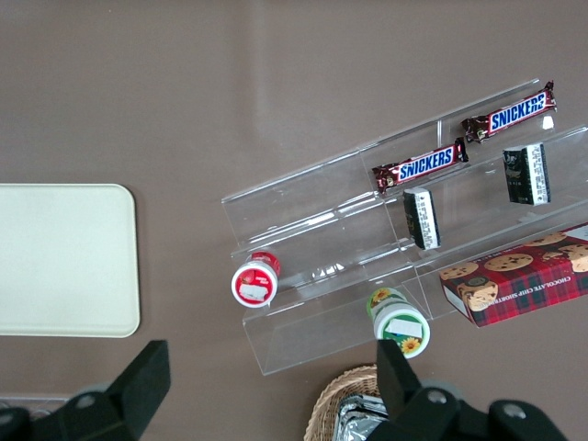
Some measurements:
- depth of the surface at (177, 398): 63 centimeters
- greater camera distance (the surface at (148, 117), the surface at (441, 402)): the surface at (148, 117)
- measured depth of the surface at (102, 163): 59 centimeters
- measured depth of the surface at (245, 97): 56 centimeters
- the surface at (326, 188) z distance from camera: 57 centimeters
- the surface at (245, 97) distance from the surface at (441, 402): 54 centimeters
